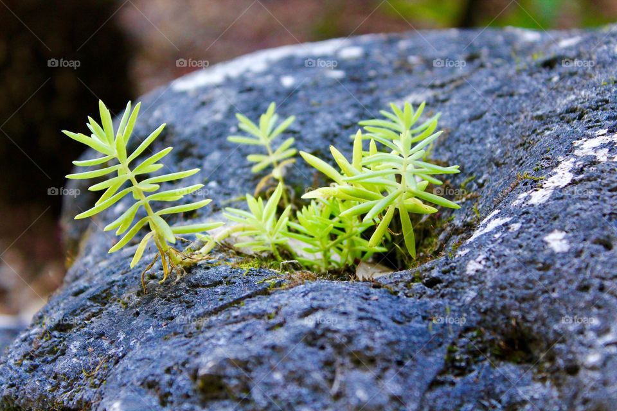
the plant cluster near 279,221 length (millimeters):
150
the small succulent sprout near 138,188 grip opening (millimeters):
48
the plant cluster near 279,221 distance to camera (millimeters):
283
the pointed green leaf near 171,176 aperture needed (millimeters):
3
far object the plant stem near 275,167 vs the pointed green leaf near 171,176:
plant stem
